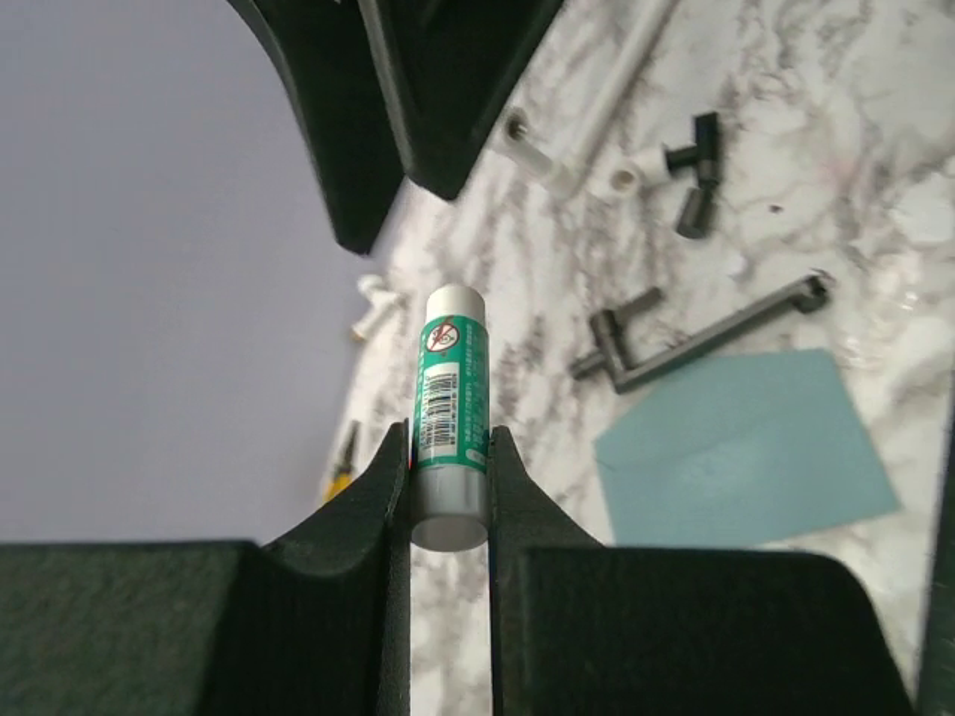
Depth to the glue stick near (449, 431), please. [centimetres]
Approx. 13.6 cm.
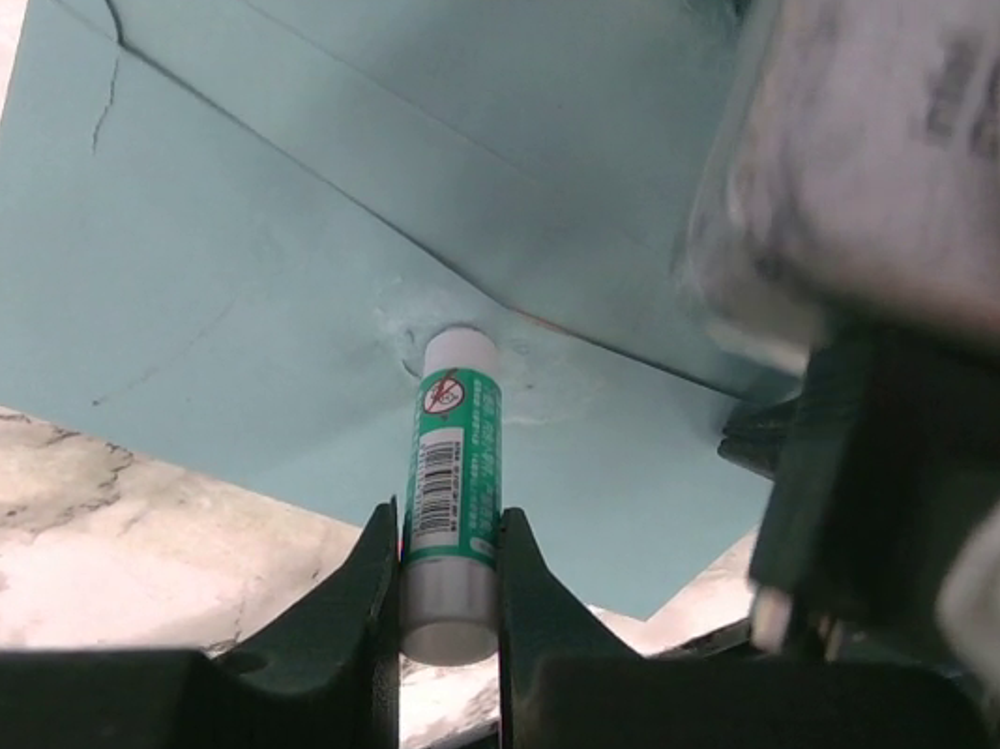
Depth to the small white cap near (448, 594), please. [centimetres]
Approx. 12.5 cm.
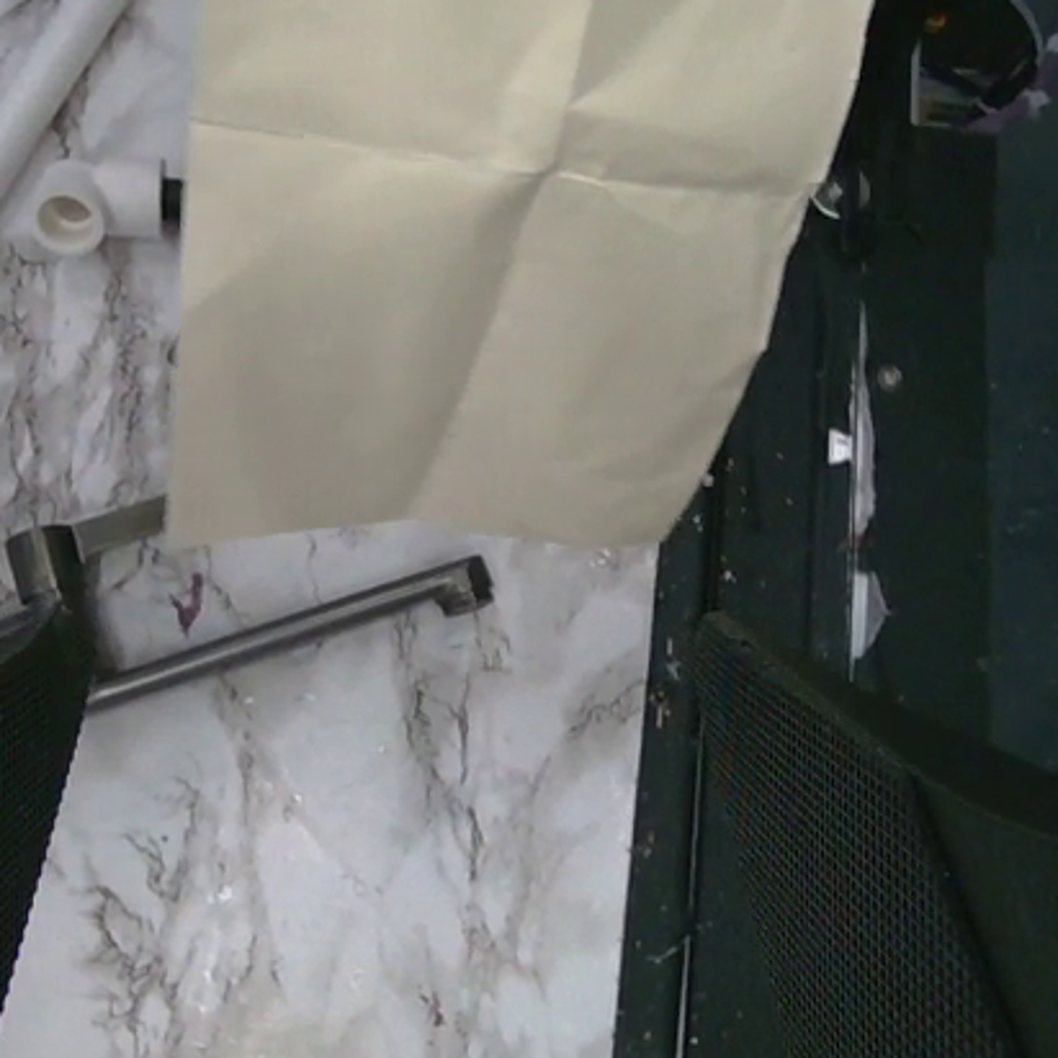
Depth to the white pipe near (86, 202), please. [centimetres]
Approx. 44.8 cm.
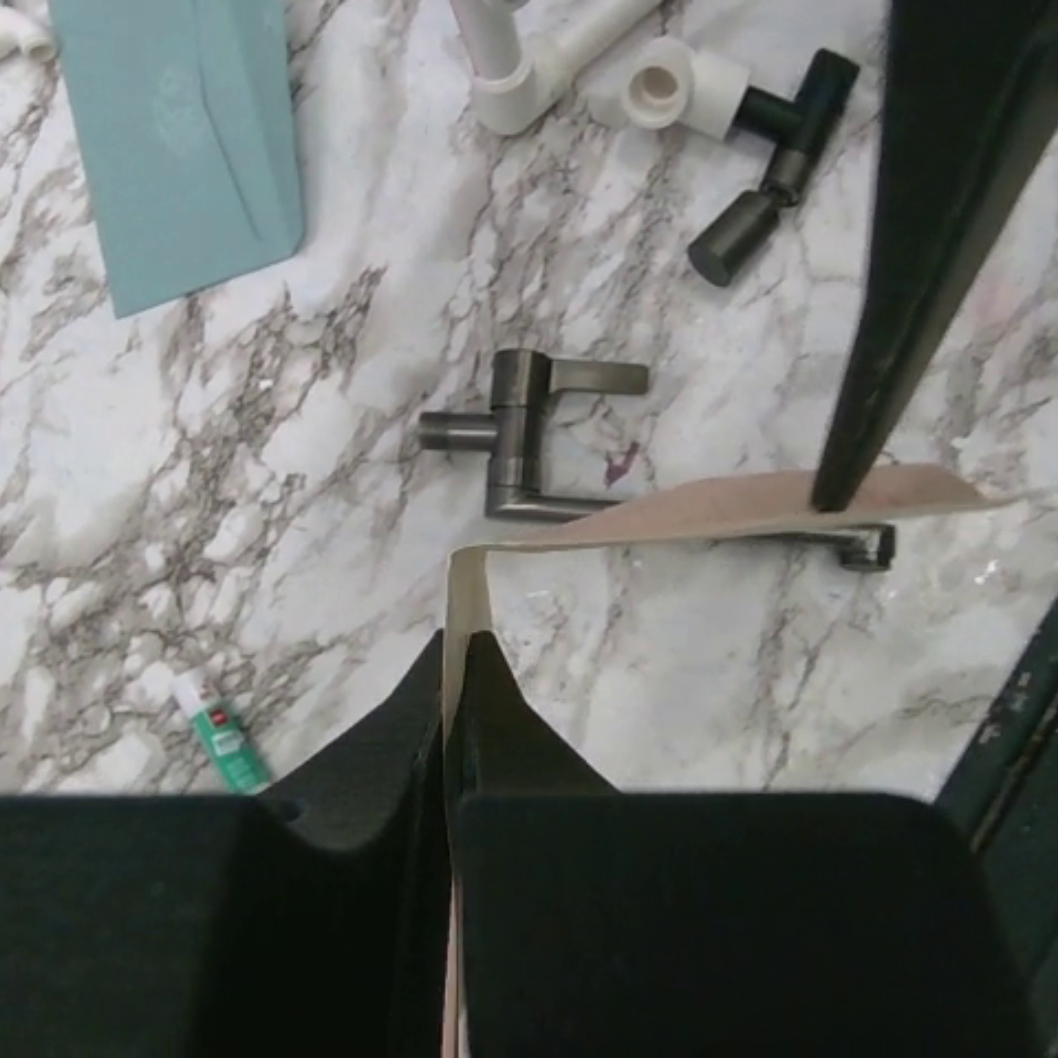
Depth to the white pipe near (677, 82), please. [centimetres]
Approx. 41.2 cm.
